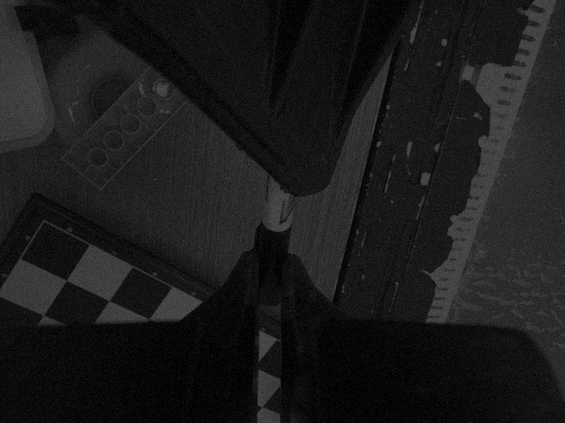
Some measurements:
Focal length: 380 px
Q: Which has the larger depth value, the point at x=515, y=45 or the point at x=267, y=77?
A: the point at x=515, y=45
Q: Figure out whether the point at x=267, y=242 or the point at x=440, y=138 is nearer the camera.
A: the point at x=267, y=242
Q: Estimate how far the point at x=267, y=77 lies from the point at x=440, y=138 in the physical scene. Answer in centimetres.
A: 29.8 centimetres
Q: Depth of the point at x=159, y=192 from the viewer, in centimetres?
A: 30.1 centimetres
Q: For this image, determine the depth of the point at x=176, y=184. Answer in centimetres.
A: 30.2 centimetres
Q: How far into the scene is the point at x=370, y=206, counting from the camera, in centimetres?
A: 34.6 centimetres
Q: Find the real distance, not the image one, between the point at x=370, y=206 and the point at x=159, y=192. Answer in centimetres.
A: 18.3 centimetres
